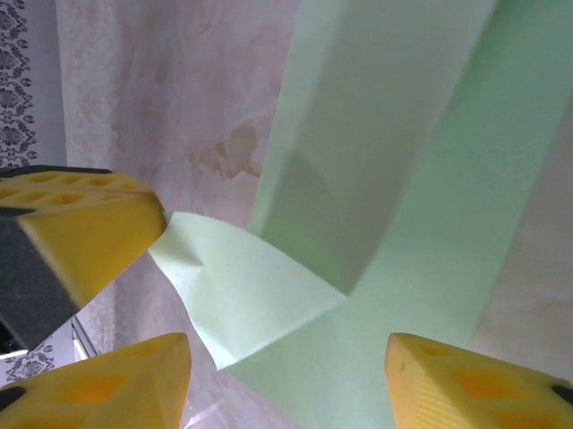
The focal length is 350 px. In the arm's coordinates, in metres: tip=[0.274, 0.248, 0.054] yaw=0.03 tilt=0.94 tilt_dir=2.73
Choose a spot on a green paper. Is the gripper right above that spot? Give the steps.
Green paper: pixel (428, 279)
Going straight down, the gripper lands at: (387, 313)
Offset right in the picture ≈ 0.014 m
Offset up in the picture ≈ 0.015 m
Picture right, in the arm's axes = (cos(yaw), sin(yaw)) = (cos(0.03), sin(0.03)) = (1.000, 0.030)
Picture up, in the arm's axes = (-sin(yaw), cos(yaw)) = (-0.030, 1.000)
Move = offset right × picture right + offset up × picture up = 0.014 × (1.000, 0.030) + 0.015 × (-0.030, 1.000) = (0.014, 0.015) m
Goal = tip + move = (0.274, 0.248) + (0.014, 0.015) = (0.288, 0.263) m
Length of the move = √(0.014² + 0.015²) = 0.021 m
Lined up (within 0.02 m)? 0.021 ≥ 0.02, so no
